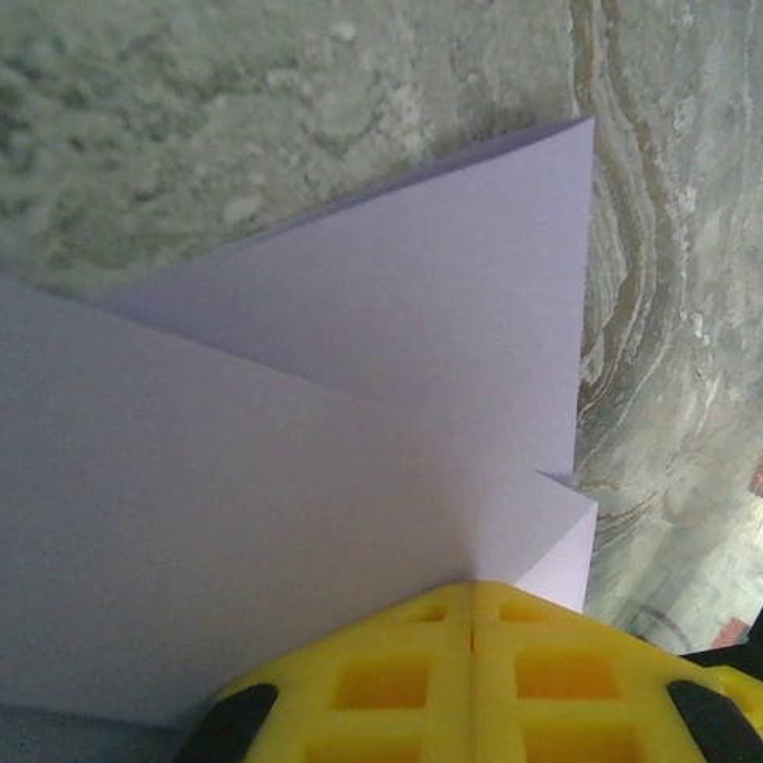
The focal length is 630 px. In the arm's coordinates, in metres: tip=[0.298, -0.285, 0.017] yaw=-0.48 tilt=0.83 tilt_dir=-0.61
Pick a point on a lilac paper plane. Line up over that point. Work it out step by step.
Lilac paper plane: at (423, 298)
Going straight down, the gripper lands at: (452, 606)
Offset right in the image ≈ -0.004 m
Offset up in the image ≈ 0.052 m
Image right, in the arm's axes = (cos(yaw), sin(yaw)) = (cos(-0.48), sin(-0.48)) = (0.887, -0.462)
Image up, in the arm's axes = (-sin(yaw), cos(yaw)) = (0.462, 0.887)
Move = offset right × image right + offset up × image up = -0.004 × (0.887, -0.462) + 0.052 × (0.462, 0.887) = (0.020, 0.048) m
Goal = tip + move = (0.298, -0.285) + (0.020, 0.048) = (0.318, -0.237) m
Distance to move = √(0.020² + 0.048²) = 0.052 m
Already lined up (within 0.02 m)? 0.052 ≥ 0.02, so no
